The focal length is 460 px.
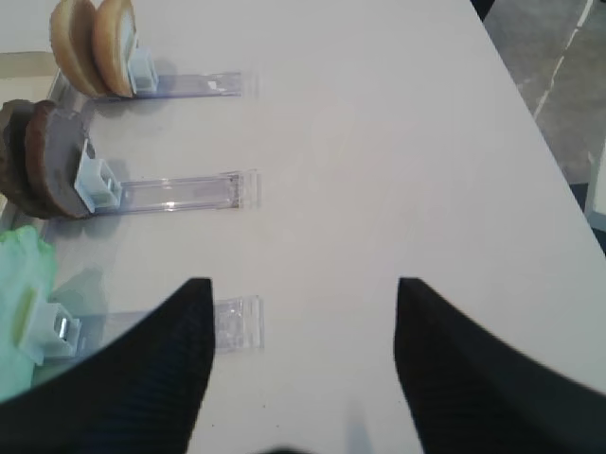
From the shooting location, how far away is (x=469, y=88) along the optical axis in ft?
1.60

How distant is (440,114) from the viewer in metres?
0.47

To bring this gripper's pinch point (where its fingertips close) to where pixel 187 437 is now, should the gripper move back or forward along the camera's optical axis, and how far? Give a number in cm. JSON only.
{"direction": "back", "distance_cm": 2.1}

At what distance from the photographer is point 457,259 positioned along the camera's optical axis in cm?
36.5

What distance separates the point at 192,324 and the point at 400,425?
9.41 inches

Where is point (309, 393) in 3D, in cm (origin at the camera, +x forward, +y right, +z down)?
(30.5, 0.2, 12.0)

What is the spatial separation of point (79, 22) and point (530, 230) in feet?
1.41

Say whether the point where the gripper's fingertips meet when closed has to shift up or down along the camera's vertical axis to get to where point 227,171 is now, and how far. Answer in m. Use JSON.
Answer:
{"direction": "up", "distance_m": 0.062}

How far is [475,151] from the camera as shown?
17.10 inches

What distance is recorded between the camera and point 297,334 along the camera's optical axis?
12.98 inches

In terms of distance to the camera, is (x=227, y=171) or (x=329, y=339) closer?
(x=329, y=339)

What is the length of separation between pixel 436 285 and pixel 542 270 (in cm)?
8.4

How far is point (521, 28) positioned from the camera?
2005mm

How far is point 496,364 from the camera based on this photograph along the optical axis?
0.08m

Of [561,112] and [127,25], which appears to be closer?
[127,25]

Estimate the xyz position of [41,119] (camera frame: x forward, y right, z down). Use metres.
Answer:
(0.324, -0.184, -0.065)

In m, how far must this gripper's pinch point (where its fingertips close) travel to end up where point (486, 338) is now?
0.05

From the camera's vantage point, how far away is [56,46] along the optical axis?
1.338 ft

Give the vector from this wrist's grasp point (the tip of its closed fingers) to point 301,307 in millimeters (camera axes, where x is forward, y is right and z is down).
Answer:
(219, -3, 45)

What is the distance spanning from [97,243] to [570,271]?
1.223ft

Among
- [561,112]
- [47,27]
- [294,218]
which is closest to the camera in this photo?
[294,218]

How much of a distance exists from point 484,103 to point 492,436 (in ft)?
1.51

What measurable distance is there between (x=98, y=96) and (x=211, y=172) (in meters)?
0.14

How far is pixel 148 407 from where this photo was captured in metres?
0.07

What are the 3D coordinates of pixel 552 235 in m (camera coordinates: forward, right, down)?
(0.378, 0.200, 0.019)

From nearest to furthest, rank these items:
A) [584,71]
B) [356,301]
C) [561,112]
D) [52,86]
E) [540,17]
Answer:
1. [356,301]
2. [52,86]
3. [561,112]
4. [584,71]
5. [540,17]
